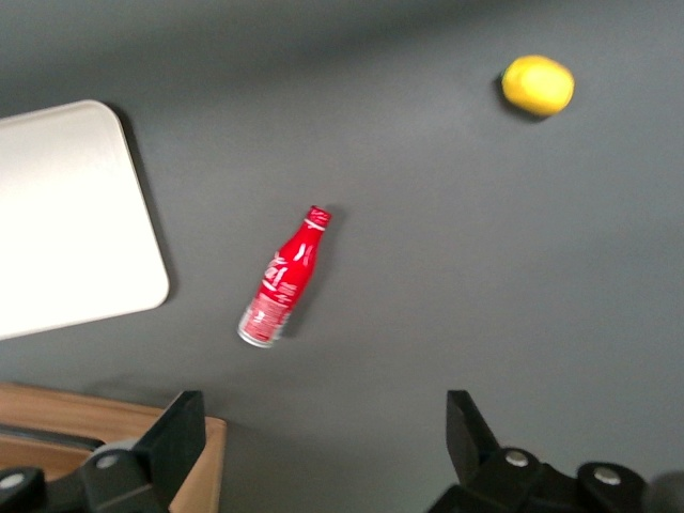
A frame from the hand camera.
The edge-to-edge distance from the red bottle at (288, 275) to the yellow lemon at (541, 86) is 24.1 centimeters.
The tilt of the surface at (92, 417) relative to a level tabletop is 81°.
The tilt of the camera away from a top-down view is 11°.
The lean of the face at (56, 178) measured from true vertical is 89°.
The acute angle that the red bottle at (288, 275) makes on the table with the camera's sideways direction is 62°.
